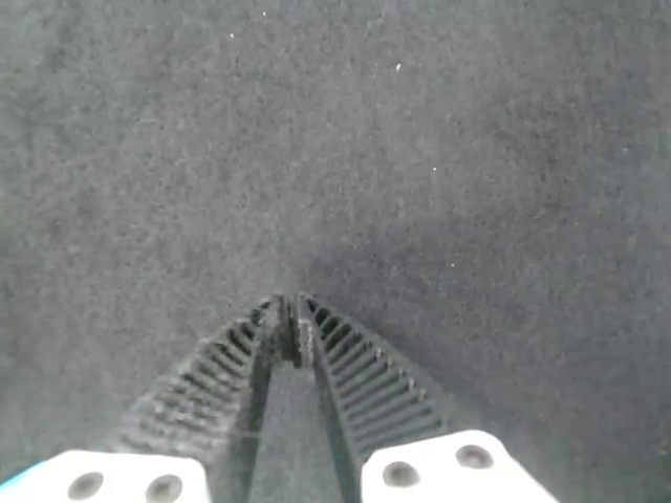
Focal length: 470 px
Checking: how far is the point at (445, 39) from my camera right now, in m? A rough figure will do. 0.13 meters
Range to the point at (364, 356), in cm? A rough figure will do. 10 centimeters
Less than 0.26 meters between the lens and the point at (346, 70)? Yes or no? yes
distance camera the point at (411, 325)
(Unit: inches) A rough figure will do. 5 inches
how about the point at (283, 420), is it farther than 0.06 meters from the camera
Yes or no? yes
